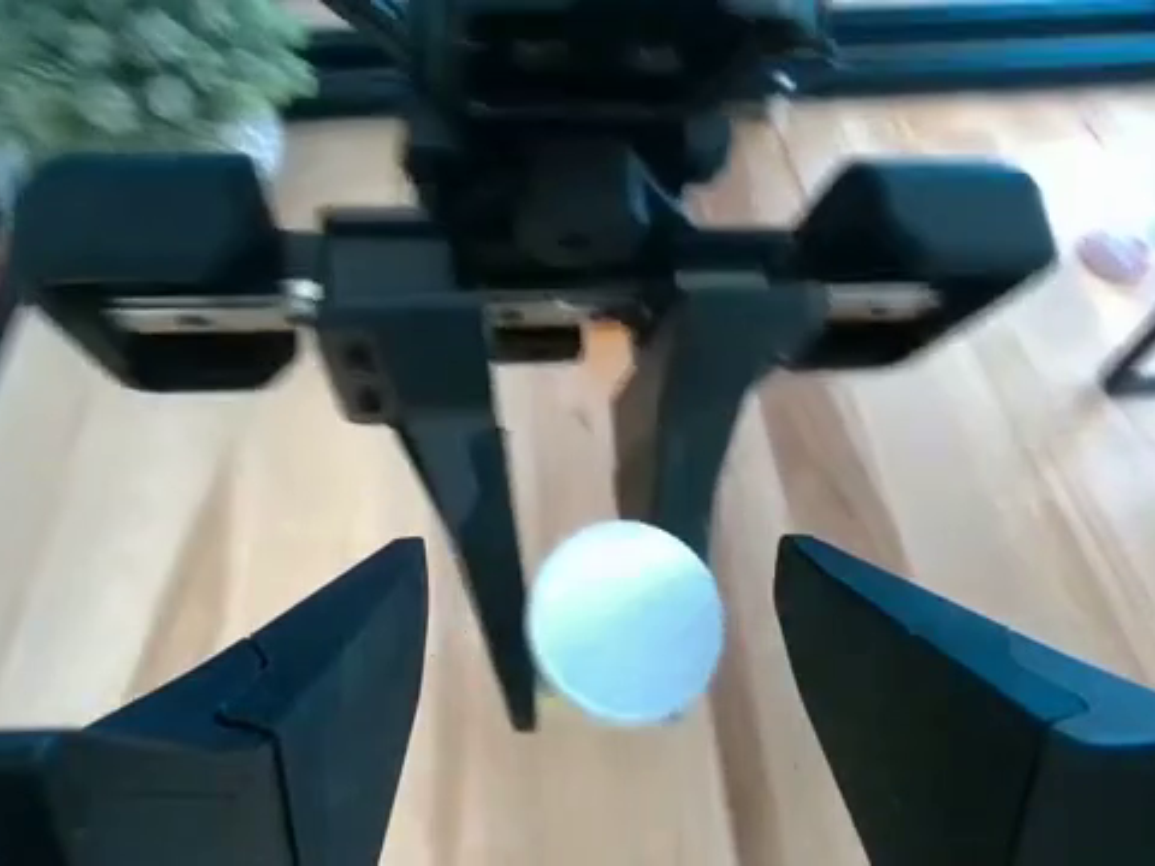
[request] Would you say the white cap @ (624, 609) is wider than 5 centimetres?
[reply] nope
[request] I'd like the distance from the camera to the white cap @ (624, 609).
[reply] 9.8 centimetres
